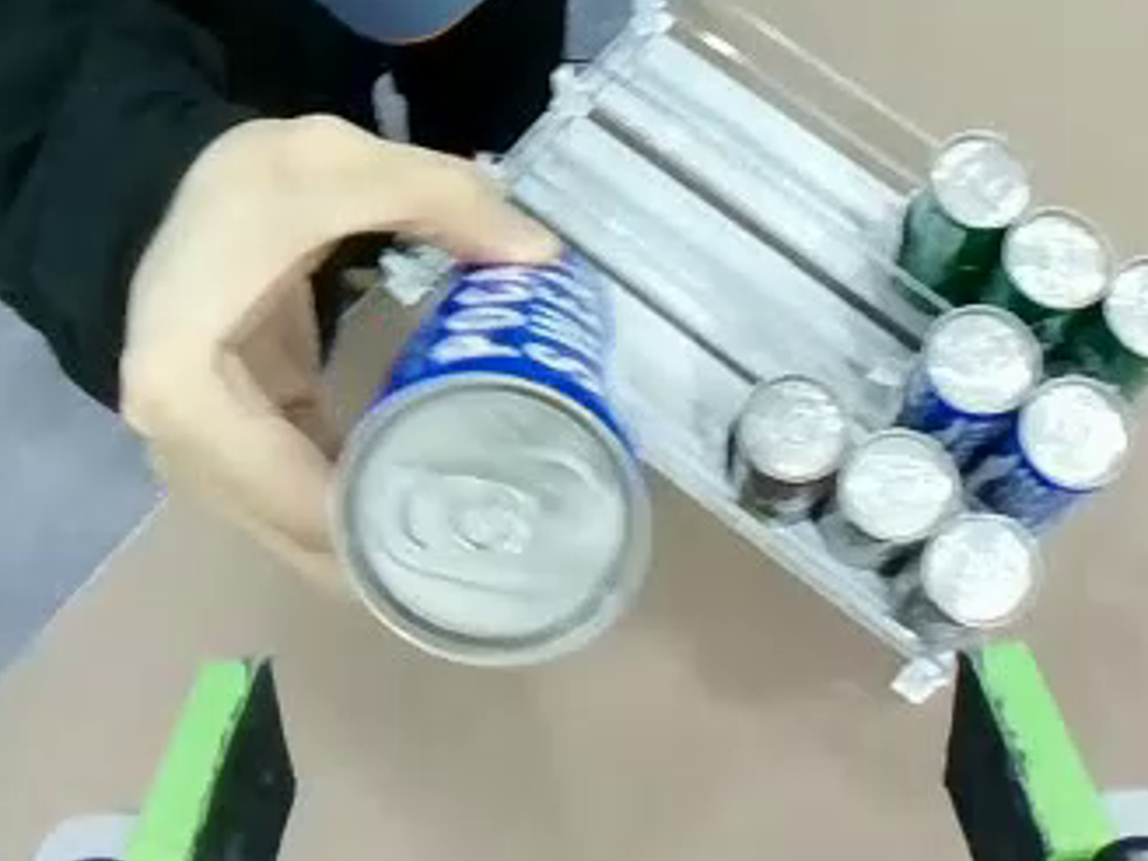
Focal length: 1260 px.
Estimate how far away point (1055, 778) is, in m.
0.111
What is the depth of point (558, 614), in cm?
23.9
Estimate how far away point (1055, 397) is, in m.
0.541
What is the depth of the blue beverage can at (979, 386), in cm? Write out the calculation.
Physical size ~ 4.9 cm
Edge pixels: (923, 354), (1017, 408)
Size in pixels = sqrt((1017 - 923)**2 + (408 - 354)**2) = 108 px
Depth = focal length * physical size / size in pixels = 1260 * 4.9 / 108 = 57.2 cm
